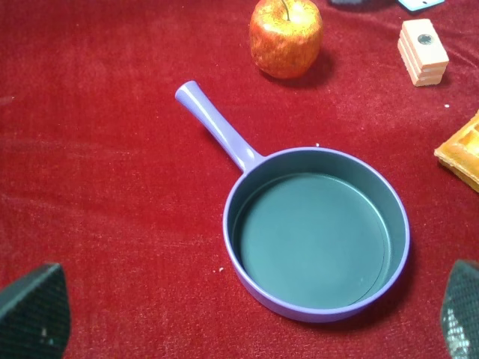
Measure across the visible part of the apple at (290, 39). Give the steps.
Actual size ≈ 7.1 cm
Edges: (249, 39), (322, 39)
Size in pixels = 322 - 249 = 73 px
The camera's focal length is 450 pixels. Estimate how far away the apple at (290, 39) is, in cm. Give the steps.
Depth = focal length · actual size / size in pixels = 450 · 7.1 / 73 = 43.8 cm
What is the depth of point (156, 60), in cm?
50.3
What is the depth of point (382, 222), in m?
0.389
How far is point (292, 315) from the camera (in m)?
0.337
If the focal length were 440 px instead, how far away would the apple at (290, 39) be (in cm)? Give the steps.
Depth = focal length · actual size / size in pixels = 440 · 7.1 / 73 = 42.8 cm
